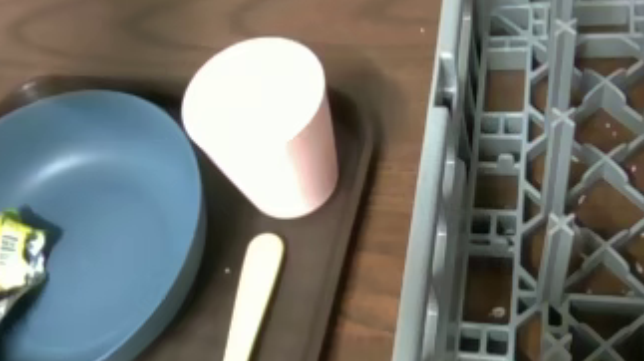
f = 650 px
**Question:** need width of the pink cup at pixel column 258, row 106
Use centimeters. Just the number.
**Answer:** 9

